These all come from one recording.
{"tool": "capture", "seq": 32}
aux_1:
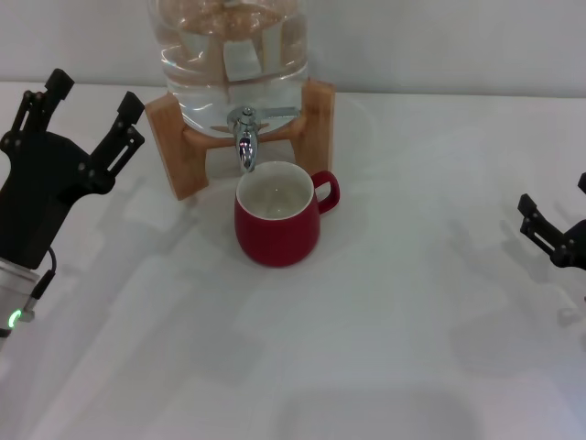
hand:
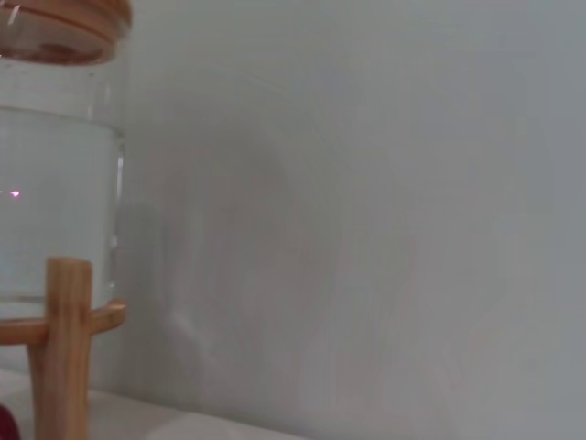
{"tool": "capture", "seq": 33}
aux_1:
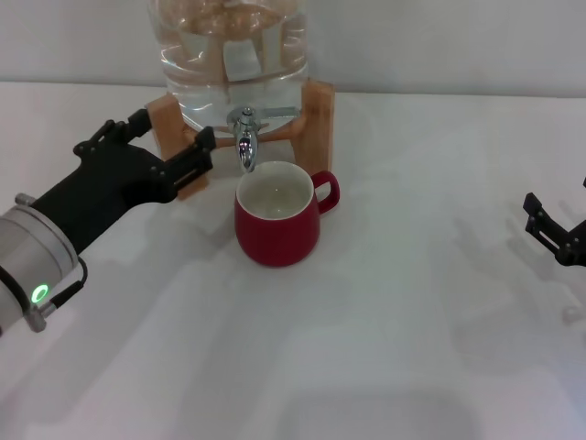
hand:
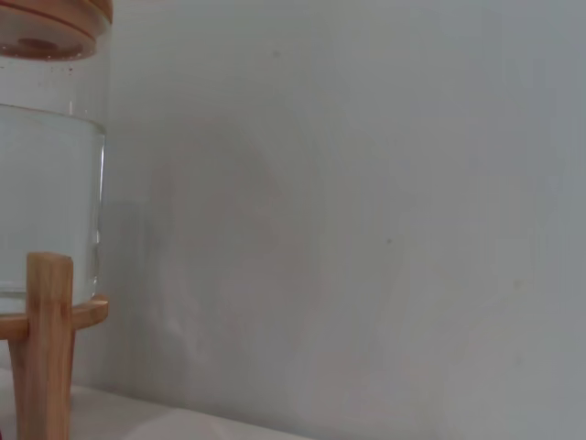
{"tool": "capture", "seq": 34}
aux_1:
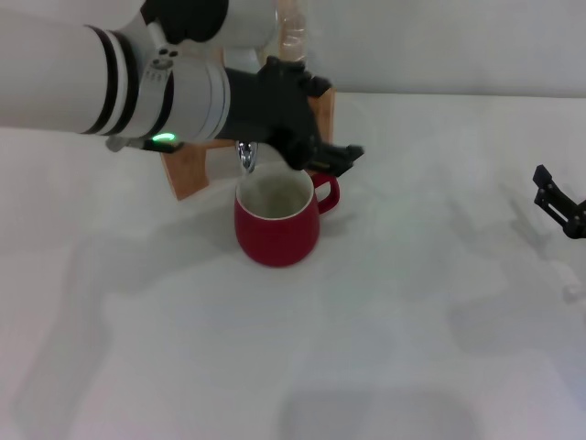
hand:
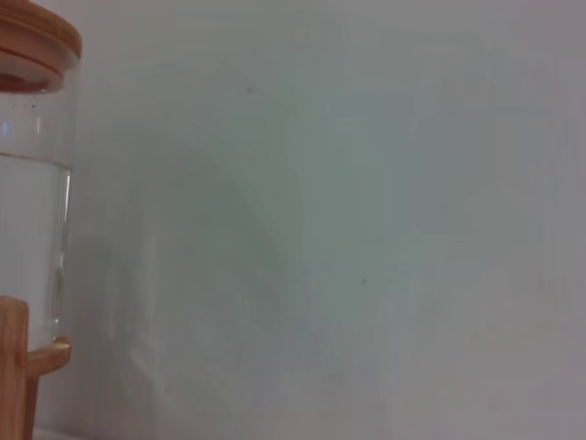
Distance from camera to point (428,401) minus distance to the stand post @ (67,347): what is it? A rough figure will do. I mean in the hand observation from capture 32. 3 inches.
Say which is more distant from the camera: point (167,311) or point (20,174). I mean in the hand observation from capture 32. Point (167,311).
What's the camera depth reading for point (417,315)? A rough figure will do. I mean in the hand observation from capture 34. 16 inches.
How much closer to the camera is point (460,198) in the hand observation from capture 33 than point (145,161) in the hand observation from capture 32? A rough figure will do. 5 inches.
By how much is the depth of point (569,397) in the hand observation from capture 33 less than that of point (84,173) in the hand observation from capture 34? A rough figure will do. 5 inches.
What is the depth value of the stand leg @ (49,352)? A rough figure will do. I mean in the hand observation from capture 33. 13 inches.
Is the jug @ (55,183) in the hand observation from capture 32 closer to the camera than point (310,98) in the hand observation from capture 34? Yes.
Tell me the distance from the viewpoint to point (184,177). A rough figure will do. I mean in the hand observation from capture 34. 19 inches.
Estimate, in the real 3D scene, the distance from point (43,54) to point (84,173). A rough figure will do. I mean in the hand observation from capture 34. 7 inches.
